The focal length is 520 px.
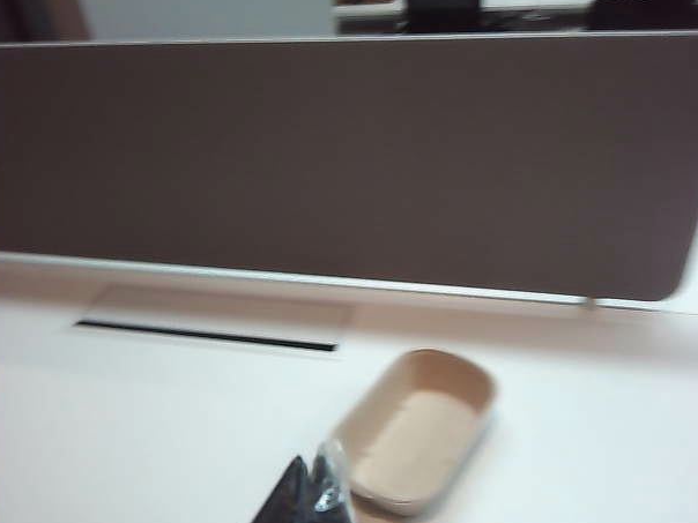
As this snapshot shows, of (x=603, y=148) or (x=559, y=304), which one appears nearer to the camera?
(x=603, y=148)

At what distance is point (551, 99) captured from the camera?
53.2 centimetres

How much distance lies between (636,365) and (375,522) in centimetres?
35.7

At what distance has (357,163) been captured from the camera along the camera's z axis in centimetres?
62.6

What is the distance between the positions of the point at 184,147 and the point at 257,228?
0.139 m

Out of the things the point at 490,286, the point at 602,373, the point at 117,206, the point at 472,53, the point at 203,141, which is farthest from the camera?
the point at 117,206

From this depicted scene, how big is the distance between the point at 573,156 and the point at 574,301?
0.233 m

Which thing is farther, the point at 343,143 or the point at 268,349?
the point at 268,349

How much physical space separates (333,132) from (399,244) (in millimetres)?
172

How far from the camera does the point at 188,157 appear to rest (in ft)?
2.216

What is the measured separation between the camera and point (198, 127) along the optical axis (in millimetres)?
646

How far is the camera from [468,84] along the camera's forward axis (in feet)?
1.776

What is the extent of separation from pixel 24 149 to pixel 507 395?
70.1cm

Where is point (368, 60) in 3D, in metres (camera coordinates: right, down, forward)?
(0.020, -0.210, 0.550)

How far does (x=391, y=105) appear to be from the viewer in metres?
0.573

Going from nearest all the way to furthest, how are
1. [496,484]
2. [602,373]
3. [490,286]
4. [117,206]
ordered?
1. [496,484]
2. [602,373]
3. [490,286]
4. [117,206]

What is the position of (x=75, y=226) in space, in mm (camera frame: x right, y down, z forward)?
(-408, -52, 801)

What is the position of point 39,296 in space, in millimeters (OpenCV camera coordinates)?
(-467, 52, 810)

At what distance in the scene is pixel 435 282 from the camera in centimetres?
71.7

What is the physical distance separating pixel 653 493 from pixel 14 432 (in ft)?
2.137

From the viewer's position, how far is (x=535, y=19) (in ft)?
5.092

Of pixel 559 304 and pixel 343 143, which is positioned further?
pixel 559 304

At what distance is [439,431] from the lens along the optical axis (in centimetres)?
54.6
